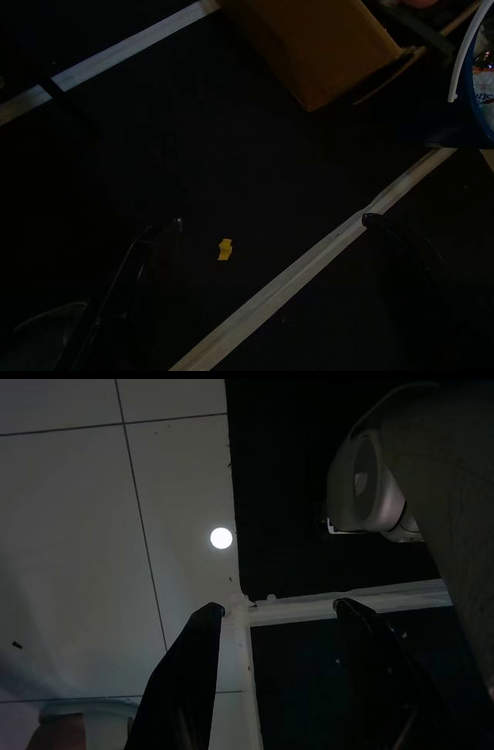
Work out which of the spot at pixel (155, 400) and the spot at pixel (329, 594) is closer to the camera.
Answer: That's the spot at pixel (155, 400).
Work out how far the floor located at (93, 534) is from the camera's viewpoint. Report lengths in inches.
Answer: I'd say 24.9 inches.
distance from camera to the spot at pixel (267, 624)? Report lengths in inches.
Answer: 27.1 inches or so.
How far from the camera would you say the spot at pixel (118, 403) is? Report lengths in inches.
Answer: Roughly 22.1 inches from the viewpoint.
hey which is further back, the spot at pixel (259, 489) or the spot at pixel (186, 713)
Answer: The spot at pixel (259, 489), I'd say.
Distance of the spot at pixel (135, 593) from the lens? Report lengths in inches.
Answer: Looks like 26.5 inches.
